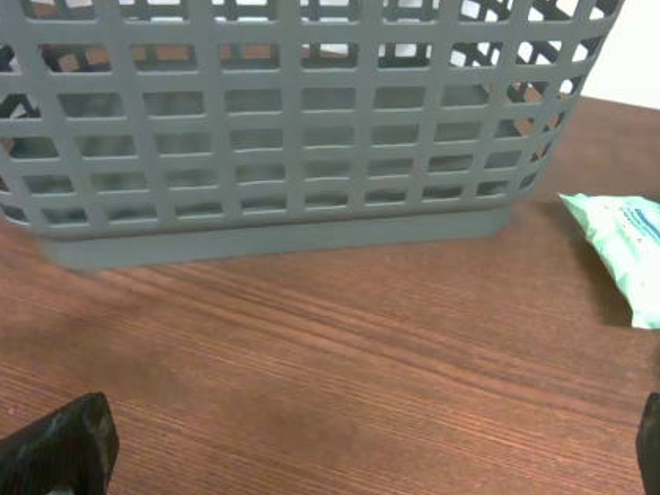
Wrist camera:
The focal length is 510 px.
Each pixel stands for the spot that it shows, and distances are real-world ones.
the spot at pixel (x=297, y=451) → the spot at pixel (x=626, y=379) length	185 mm
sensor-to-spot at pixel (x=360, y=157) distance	283 mm
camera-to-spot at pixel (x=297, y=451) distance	247 mm
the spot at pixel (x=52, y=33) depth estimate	217 mm
